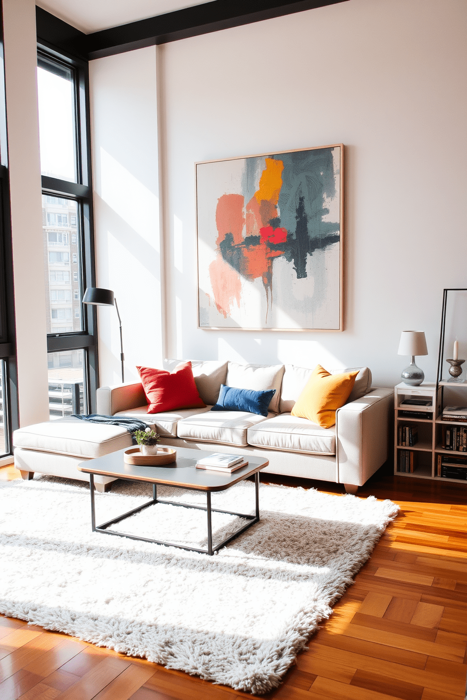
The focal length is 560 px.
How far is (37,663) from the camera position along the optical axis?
2.13m

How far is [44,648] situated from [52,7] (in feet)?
17.4

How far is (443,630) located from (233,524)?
1.40 metres

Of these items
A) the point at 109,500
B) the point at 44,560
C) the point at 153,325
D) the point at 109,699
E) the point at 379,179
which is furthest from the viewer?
the point at 153,325

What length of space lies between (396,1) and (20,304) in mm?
3946

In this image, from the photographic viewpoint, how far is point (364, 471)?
3.87m

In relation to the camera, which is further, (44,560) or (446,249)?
(446,249)

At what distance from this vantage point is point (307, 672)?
2041 millimetres

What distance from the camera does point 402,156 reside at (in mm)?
4535

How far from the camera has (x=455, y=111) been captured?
4.31 m

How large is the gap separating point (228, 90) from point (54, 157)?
6.01 ft

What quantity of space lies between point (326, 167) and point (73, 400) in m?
3.37

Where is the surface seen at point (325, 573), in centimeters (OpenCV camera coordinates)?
(44, 108, 272)

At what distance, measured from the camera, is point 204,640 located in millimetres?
2199

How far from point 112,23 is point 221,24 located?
3.72 ft

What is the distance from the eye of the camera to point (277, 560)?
288cm

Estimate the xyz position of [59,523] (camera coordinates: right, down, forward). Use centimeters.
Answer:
(-106, 106, 345)

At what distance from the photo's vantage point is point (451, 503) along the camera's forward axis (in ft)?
12.3

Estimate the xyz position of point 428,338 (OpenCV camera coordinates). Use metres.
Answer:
(1.56, -0.10, 4.52)

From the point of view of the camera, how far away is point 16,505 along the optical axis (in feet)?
12.4

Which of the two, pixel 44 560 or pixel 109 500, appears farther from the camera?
pixel 109 500

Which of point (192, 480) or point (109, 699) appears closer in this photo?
point (109, 699)

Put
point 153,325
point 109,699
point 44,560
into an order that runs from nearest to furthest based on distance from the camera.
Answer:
point 109,699 < point 44,560 < point 153,325
